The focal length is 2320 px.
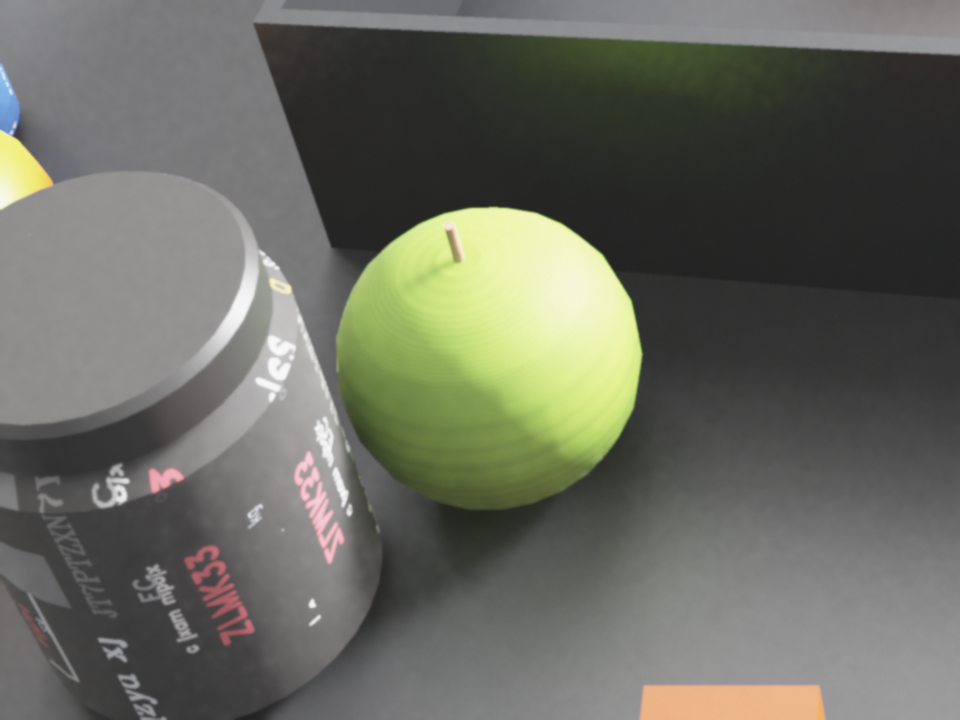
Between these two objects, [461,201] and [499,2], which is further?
[499,2]

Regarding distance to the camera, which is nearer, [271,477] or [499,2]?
[271,477]

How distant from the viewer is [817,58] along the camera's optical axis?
50.3cm

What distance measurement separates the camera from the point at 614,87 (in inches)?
20.80

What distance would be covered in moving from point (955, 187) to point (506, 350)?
0.11m

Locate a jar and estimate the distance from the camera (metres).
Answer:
(169, 455), 0.446 metres

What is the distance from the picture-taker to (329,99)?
0.56 meters

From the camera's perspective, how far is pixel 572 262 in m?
0.50

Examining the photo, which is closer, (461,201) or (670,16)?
(461,201)

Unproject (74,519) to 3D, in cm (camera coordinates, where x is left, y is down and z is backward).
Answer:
(7.8, 3.1, -44.7)

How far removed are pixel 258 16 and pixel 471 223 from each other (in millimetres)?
84

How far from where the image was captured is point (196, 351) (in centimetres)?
44.0

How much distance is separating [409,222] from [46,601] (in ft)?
0.51

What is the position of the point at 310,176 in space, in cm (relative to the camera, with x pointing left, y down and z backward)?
(4.3, -4.6, -58.4)

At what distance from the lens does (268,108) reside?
647mm

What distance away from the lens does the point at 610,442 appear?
51.0 centimetres

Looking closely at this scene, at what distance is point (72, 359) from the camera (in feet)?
1.46

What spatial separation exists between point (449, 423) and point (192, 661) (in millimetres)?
73
